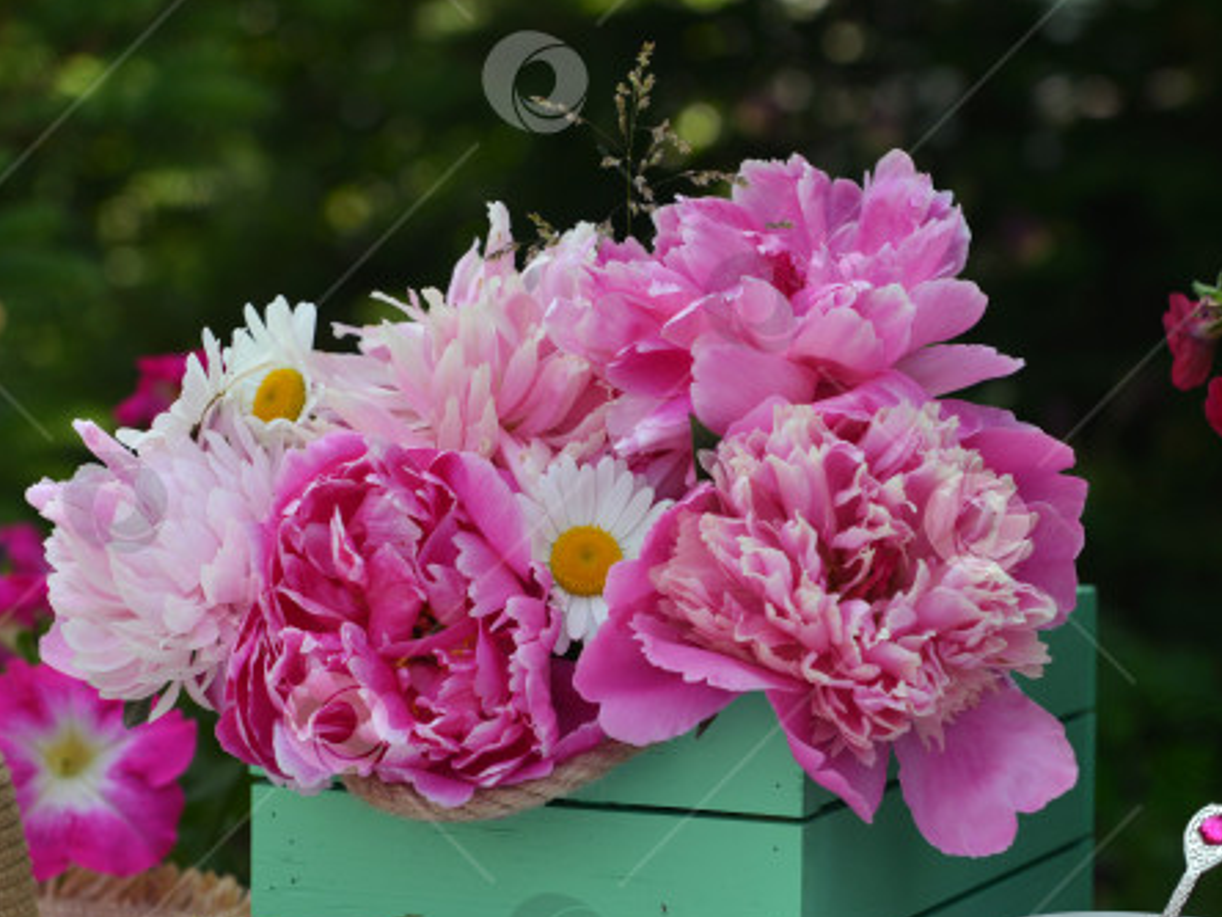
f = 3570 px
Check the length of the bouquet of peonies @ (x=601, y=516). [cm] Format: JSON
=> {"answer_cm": 32.1}
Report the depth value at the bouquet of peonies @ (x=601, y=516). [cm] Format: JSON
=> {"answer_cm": 111.0}
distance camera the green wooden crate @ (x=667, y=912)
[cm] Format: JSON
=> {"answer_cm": 113.8}
